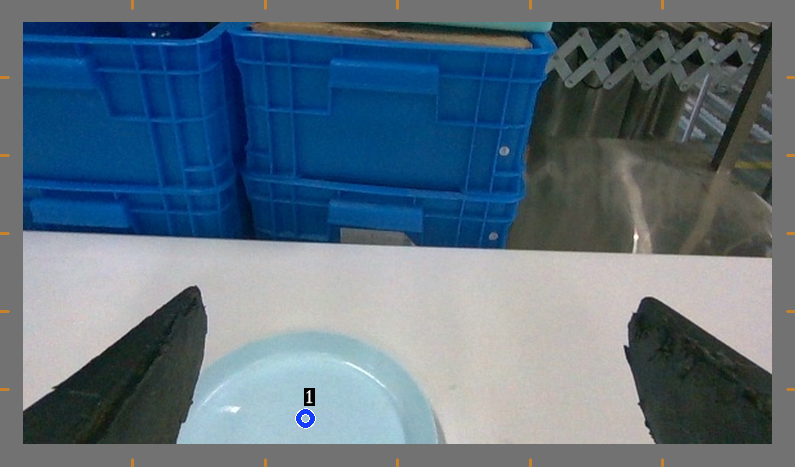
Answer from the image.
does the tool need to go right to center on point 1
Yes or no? no
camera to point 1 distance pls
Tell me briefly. Looks like 36.4 centimetres.
